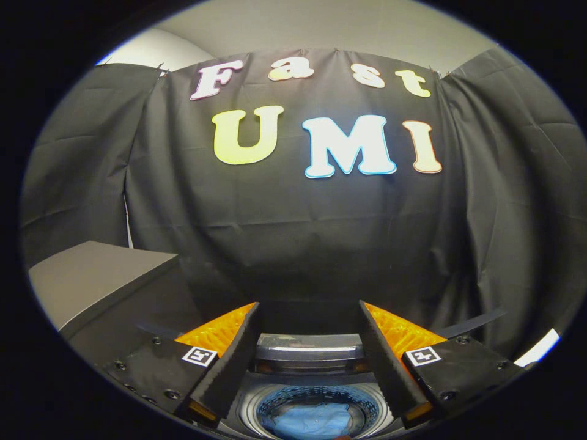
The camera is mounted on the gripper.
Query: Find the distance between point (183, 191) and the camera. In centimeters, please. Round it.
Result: Depth: 78 cm.
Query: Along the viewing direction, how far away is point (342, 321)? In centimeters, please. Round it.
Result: About 79 cm.
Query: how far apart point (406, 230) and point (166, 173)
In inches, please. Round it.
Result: Best guess: 42 in.
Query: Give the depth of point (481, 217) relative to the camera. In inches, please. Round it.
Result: 20 in.
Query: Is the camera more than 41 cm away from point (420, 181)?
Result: Yes.
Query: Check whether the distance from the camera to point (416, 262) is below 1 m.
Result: Yes.
